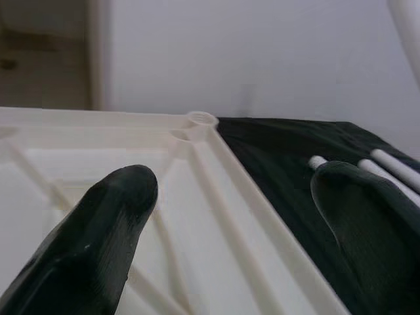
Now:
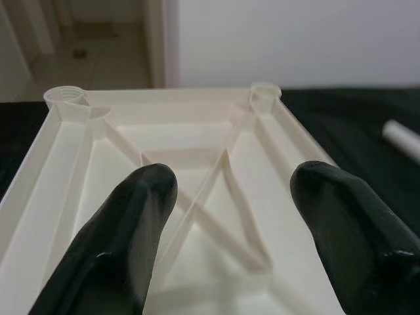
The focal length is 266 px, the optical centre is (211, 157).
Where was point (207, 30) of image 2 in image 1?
[142, 54]
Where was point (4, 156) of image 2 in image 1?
out of view
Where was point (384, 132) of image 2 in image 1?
[311, 162]
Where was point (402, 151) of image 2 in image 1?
hidden
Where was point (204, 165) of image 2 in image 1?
hidden
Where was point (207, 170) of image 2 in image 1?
hidden
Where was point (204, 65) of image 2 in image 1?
[138, 89]
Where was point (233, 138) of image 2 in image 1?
[164, 166]
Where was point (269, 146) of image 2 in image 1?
[201, 175]
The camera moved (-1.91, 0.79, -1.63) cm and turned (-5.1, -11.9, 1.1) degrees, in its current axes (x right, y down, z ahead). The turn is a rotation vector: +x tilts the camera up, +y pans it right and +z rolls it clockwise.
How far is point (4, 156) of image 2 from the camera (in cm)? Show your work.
Same point in image 1: out of view, so can't triangulate
Depth by eye ≈ 30.8 cm
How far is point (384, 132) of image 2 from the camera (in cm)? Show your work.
Same point in image 1: (311, 162)
Lens distortion: small
With the camera's turn undone = (311, 162) rotated by (5.1, 11.9, -1.1) degrees = (381, 135)
Shift in x = 381 − 384 = -3 px, too small to triangulate
Depth by eye ≈ 43.4 cm
